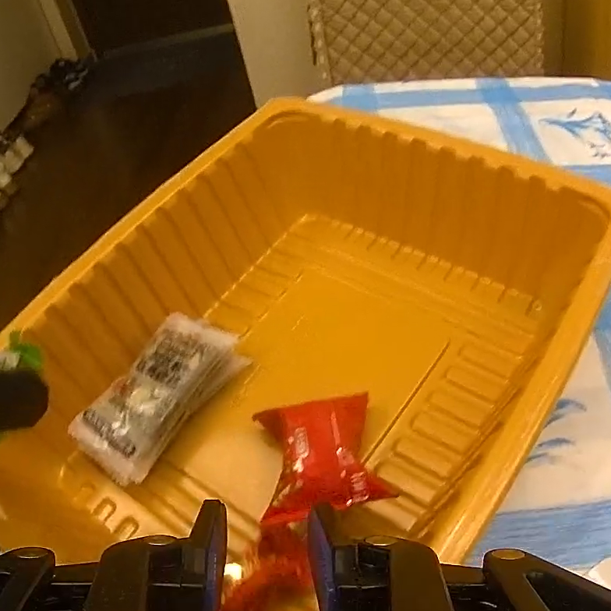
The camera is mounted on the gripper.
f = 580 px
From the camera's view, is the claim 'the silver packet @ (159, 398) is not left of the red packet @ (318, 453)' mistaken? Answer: Yes.
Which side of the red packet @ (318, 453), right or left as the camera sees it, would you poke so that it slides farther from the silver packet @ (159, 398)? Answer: Left.
